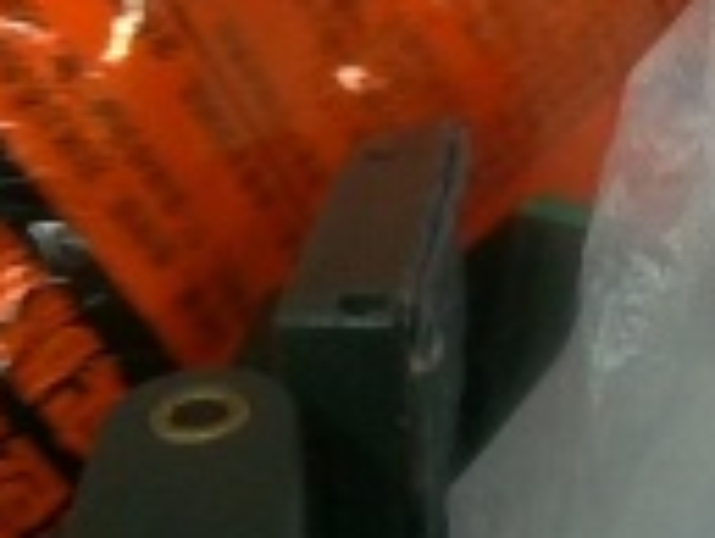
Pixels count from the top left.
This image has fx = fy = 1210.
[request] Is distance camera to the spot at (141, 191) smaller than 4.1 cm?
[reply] no
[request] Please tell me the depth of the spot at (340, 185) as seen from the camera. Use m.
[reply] 0.095 m
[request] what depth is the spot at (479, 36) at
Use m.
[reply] 0.105 m
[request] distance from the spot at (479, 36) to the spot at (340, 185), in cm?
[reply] 2.1 cm
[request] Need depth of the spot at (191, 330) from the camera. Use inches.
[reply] 3.7 in
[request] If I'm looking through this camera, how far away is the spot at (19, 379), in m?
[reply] 0.088 m
